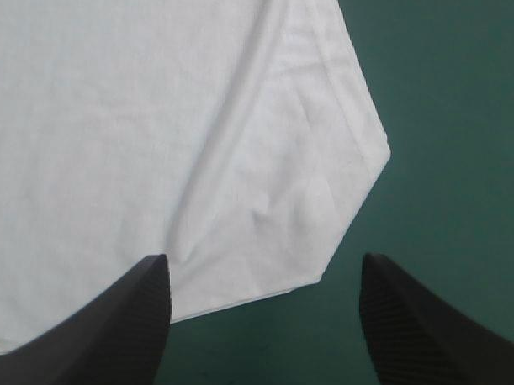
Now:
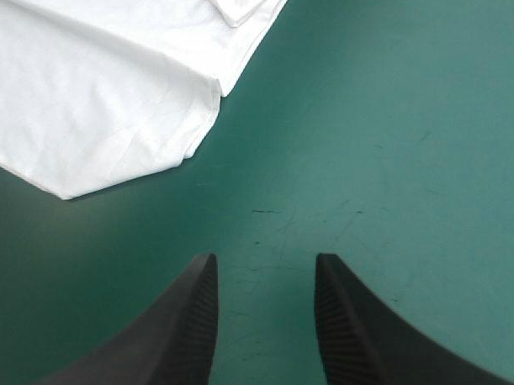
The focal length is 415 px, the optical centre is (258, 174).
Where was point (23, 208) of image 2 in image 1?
out of view
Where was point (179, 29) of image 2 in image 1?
out of view
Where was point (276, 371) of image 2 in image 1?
out of view
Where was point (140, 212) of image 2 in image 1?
out of view
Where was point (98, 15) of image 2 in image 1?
out of view
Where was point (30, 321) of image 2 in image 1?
out of view
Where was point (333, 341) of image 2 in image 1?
on the gripper
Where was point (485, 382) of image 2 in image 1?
on the gripper
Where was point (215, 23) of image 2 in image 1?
out of view
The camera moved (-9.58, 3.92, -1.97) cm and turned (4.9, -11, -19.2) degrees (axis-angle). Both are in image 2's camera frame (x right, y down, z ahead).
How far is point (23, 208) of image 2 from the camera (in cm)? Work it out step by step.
Same point in image 1: out of view, so can't triangulate
Depth by eye ~ 35.8 cm
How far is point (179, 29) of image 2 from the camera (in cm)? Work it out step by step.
Same point in image 1: out of view, so can't triangulate
Depth by eye ~ 38.0 cm
